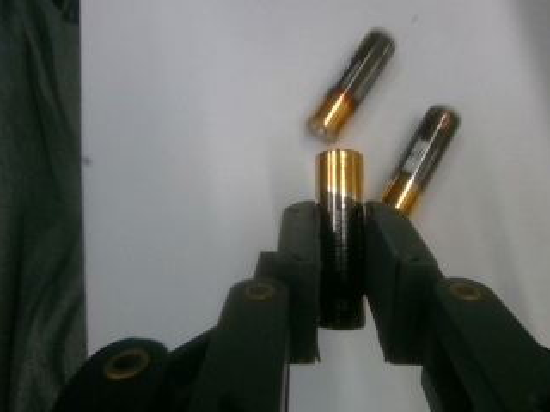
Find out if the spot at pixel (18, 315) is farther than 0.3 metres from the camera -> No.
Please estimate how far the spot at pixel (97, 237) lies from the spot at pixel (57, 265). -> Just about 0.091 metres.
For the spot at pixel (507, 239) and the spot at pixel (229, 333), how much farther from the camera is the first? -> Close to 0.078 metres.
